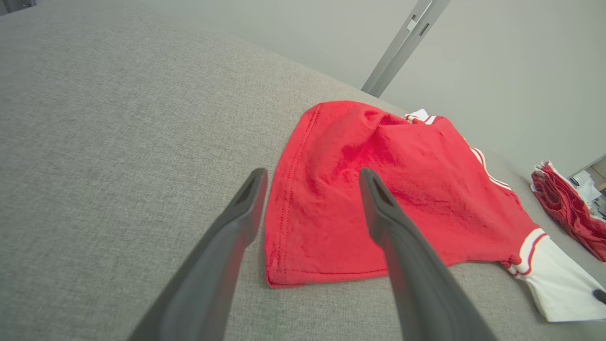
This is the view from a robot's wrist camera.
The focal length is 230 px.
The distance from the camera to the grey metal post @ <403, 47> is 66.1 cm.
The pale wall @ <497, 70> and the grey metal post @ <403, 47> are 32.1 cm apart.
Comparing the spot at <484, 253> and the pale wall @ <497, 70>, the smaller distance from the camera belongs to the spot at <484, 253>.
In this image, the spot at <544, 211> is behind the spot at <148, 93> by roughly 20.8 cm.
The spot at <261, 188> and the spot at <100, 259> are 10.9 cm apart.
